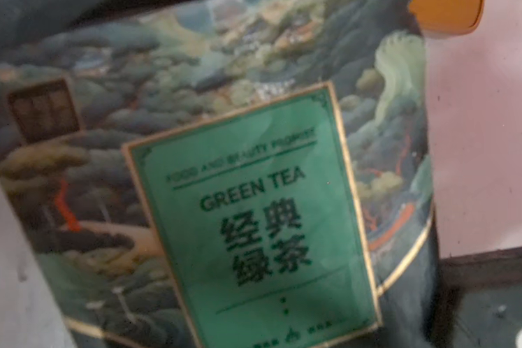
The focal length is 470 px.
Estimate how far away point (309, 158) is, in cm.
8.6
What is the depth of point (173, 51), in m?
0.077
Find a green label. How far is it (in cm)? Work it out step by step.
Pixel: (244, 181)
Endpoints: (168, 263), (356, 205)
Apparent size = √((356 - 168)² + (263 - 205)²) = 197 px
Actual size ≈ 3.6 cm
Depth = focal length × actual size / apparent size = 470 × 3.6 / 197 = 8.6 cm
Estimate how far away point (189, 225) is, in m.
0.083
